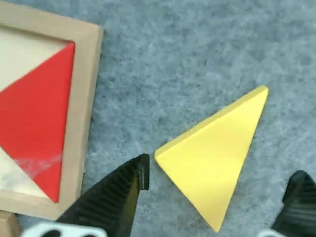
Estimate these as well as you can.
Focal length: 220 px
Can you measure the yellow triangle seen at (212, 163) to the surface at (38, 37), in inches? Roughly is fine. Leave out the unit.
4
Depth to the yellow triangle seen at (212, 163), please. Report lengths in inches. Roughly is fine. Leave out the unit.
5
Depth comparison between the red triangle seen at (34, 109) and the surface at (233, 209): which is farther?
surface at (233, 209)
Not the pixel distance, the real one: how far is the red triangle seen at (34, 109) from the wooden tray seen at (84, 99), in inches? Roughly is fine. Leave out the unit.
1
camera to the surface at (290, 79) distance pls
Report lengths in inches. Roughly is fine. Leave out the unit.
5
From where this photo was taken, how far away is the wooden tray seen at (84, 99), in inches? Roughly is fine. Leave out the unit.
4
